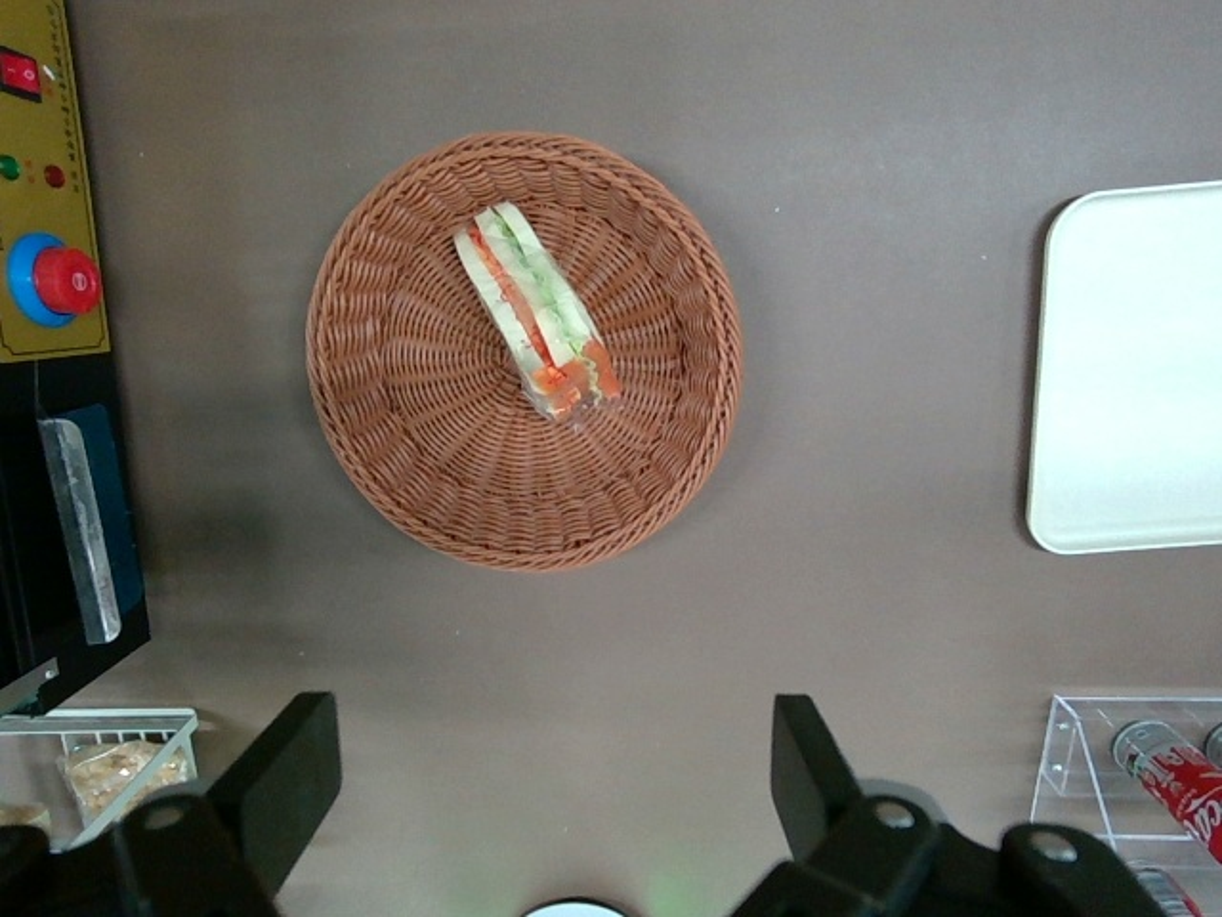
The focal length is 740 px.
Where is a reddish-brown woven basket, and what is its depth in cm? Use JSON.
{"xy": [430, 421], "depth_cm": 55.0}
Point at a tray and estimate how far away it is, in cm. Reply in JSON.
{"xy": [1127, 438], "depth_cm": 54.9}
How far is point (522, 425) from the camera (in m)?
0.549
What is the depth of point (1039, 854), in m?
0.094
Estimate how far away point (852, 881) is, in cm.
8.8
